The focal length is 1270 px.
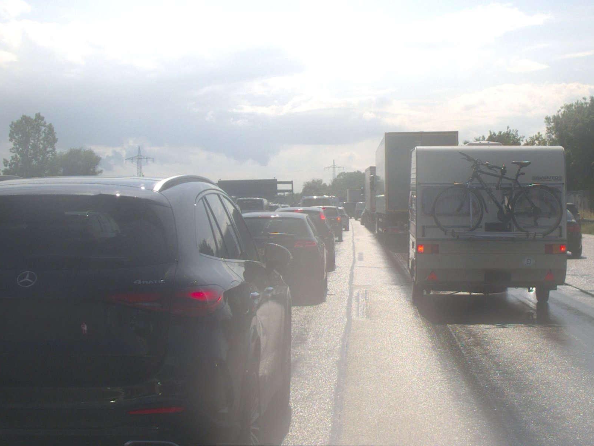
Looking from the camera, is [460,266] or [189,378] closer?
[189,378]

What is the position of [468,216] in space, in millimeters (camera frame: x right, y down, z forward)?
(2409, -89, 17897)

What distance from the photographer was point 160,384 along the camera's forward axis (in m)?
5.38

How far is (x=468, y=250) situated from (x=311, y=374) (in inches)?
281

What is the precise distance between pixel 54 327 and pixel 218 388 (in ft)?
2.57

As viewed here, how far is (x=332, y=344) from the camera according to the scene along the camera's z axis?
13.7 m

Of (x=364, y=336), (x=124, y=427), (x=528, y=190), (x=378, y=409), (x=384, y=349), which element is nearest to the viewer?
(x=124, y=427)

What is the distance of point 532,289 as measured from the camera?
725 inches

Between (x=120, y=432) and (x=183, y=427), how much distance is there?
0.36m

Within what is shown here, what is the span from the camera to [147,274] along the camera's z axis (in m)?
5.47

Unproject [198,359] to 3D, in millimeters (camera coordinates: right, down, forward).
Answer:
(-418, 576, 5387)

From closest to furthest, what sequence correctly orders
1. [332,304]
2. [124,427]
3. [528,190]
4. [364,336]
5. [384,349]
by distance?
[124,427] < [384,349] < [364,336] < [528,190] < [332,304]

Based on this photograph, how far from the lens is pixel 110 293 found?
17.9 feet

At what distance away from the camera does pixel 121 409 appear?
5.34 meters

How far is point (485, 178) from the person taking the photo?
58.8 feet

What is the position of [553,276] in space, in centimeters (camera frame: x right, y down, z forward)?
(359, 74, 1786)

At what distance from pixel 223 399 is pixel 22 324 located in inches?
36.3

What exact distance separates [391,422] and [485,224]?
9340 mm

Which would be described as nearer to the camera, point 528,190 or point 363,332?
point 363,332

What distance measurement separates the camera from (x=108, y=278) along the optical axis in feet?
17.6

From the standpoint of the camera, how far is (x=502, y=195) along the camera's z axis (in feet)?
58.5

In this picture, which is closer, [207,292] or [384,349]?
[207,292]

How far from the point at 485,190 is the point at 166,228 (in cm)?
1225
